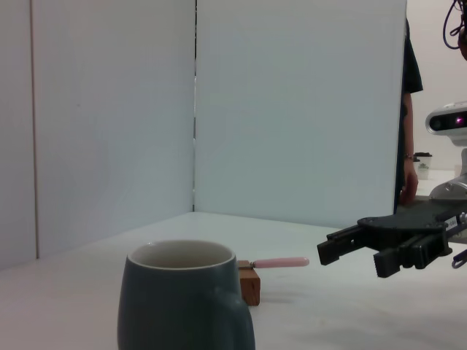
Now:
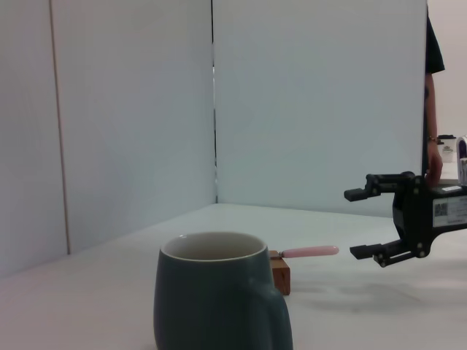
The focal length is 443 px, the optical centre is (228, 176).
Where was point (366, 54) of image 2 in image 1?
[345, 70]
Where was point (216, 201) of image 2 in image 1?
[193, 209]
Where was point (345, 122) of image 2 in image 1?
[322, 136]
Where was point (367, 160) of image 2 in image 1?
[342, 174]
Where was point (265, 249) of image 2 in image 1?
[233, 258]
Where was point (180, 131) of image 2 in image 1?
[159, 138]
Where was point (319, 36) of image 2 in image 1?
[300, 51]
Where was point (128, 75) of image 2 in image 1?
[107, 79]
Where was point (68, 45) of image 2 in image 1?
[47, 47]
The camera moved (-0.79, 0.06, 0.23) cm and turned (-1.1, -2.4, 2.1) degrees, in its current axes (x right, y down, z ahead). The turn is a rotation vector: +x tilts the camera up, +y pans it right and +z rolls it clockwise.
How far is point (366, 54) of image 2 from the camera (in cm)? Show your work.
Match in image 1: (345, 70)
Lens distortion: small
Without the rotation = (345, 70) rotated by (1.1, 2.4, -2.1) degrees = (362, 55)
Parallax in x = 362 - 366 = -4 px, too small to triangulate
Depth by eye ~ 83.5 cm
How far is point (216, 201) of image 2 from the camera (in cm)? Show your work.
Match in image 1: (193, 209)
Lens distortion: small
Without the rotation = (193, 209) rotated by (1.1, 2.4, -2.1) degrees = (213, 201)
Parallax in x = 213 - 216 = -3 px, too small to triangulate
Depth by eye ~ 103.3 cm
